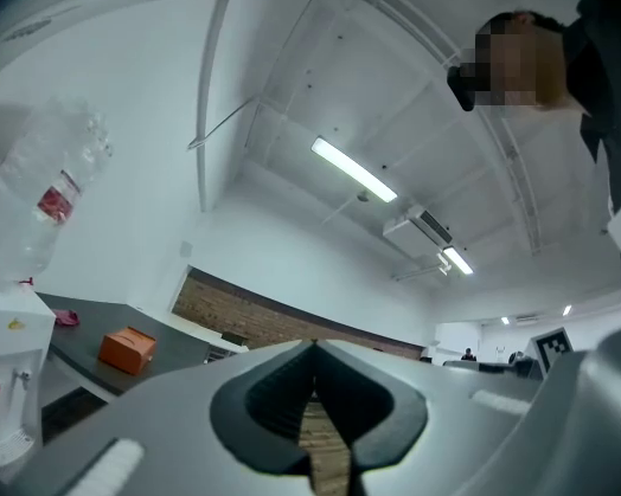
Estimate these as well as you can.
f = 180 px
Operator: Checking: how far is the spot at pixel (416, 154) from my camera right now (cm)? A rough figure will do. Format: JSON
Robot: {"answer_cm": 190}
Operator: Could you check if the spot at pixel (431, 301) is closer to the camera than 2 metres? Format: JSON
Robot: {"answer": false}
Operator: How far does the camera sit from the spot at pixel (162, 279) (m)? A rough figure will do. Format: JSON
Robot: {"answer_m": 1.64}
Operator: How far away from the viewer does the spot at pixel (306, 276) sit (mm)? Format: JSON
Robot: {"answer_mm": 2618}
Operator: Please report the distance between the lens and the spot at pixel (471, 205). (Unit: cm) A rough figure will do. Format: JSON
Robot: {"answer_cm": 216}
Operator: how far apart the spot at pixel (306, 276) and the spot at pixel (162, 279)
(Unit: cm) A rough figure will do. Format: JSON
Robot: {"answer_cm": 185}
